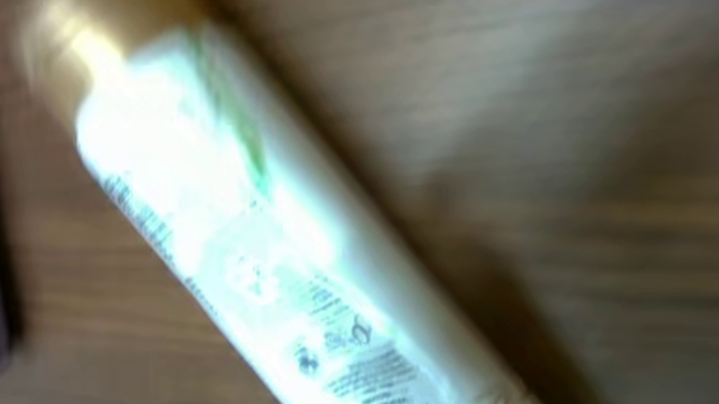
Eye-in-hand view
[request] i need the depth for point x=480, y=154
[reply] 0.162m
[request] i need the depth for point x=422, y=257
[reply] 0.175m
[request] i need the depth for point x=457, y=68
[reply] 0.159m
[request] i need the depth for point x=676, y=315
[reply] 0.153m
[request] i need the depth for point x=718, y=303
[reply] 0.149m
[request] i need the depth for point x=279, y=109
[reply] 0.156m
